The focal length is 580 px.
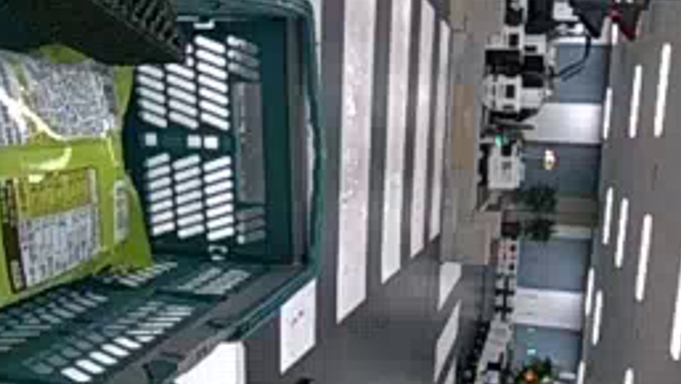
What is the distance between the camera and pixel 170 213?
473 mm

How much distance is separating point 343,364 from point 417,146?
7.239 ft

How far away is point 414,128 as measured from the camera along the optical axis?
191.77 inches

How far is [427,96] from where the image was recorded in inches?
206.72

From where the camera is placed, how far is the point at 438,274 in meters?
6.566

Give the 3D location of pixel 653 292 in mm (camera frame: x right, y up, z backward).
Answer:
(4107, -1317, -7082)

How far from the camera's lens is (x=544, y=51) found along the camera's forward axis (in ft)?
30.496

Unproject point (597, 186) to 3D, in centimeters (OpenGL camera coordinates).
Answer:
(608.7, 13.5, -1307.2)

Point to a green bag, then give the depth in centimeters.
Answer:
(49, 205), 32.7 centimeters

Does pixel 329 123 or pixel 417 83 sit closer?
pixel 329 123

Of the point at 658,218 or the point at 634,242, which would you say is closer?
the point at 658,218

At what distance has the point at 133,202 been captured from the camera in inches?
15.83

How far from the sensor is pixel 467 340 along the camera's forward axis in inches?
407.18

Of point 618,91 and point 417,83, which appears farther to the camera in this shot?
point 618,91

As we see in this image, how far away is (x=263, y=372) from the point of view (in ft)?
8.045

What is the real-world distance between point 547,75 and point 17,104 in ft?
33.041

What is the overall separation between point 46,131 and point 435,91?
5470mm

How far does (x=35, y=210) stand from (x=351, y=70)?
3.012m
